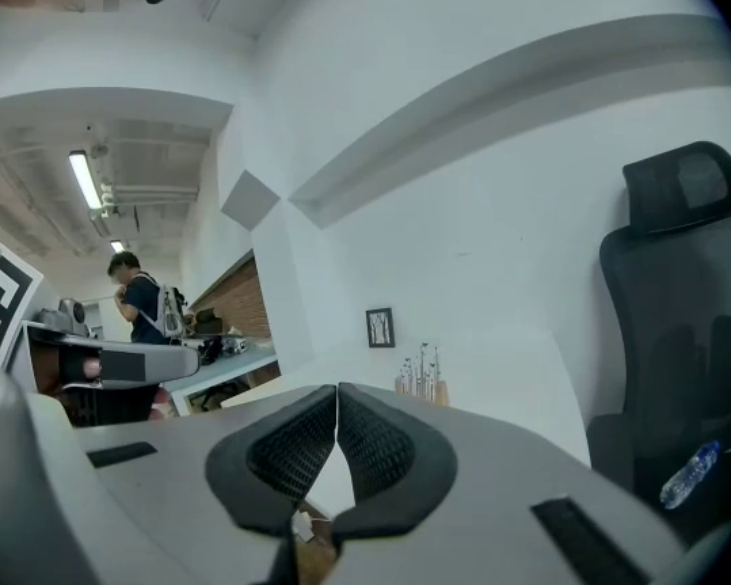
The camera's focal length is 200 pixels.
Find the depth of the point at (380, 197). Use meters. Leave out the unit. 0.739
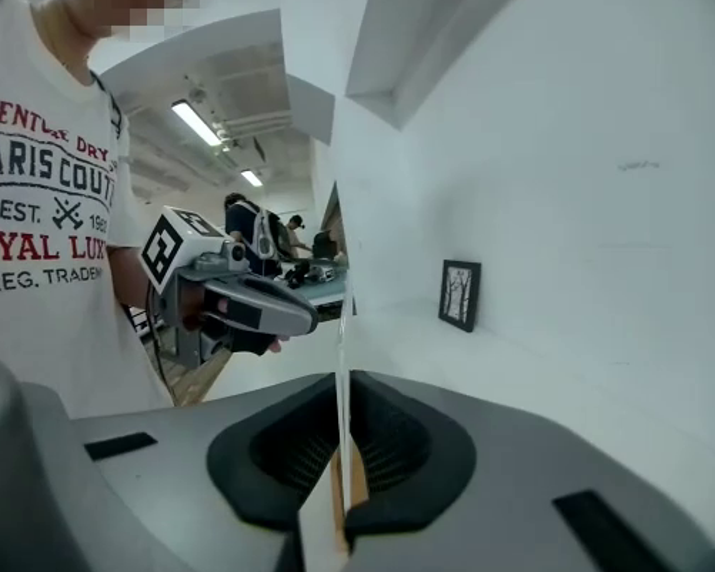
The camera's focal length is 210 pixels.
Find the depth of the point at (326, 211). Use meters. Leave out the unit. 2.731
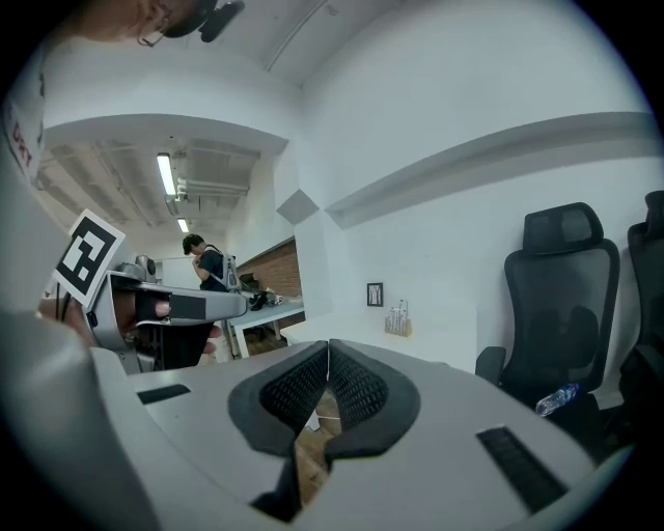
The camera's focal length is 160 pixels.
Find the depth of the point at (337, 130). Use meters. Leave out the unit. 0.915
